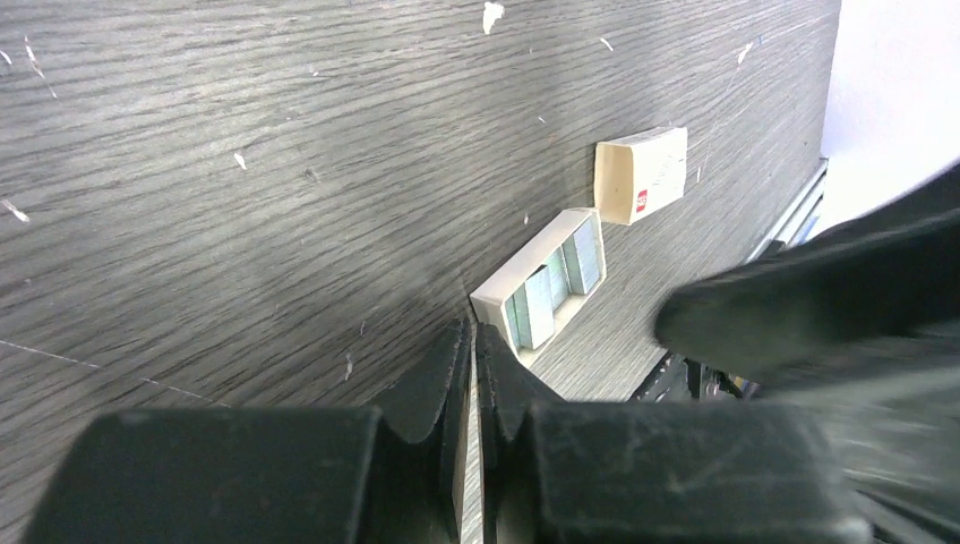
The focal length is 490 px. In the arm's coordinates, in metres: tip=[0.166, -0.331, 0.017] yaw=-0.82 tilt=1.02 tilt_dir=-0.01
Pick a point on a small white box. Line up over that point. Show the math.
Small white box: pixel (491, 295)
Where the gripper would land: (471, 334)
Error right in the image ≈ 0.007 m
Error up in the image ≈ 0.012 m
Image right, in the arm's axes = (cos(yaw), sin(yaw)) = (cos(-0.82), sin(-0.82)) = (0.682, -0.731)
Image up, in the arm's axes = (-sin(yaw), cos(yaw)) = (0.731, 0.682)
Move = error right × image right + error up × image up = 0.007 × (0.682, -0.731) + 0.012 × (0.731, 0.682) = (0.014, 0.003) m
Target = tip + move = (0.166, -0.331) + (0.014, 0.003) = (0.180, -0.328) m
Length of the move = √(0.014² + 0.003²) = 0.014 m
Already lined up (within 0.02 m)? 0.014 < 0.02, so yes
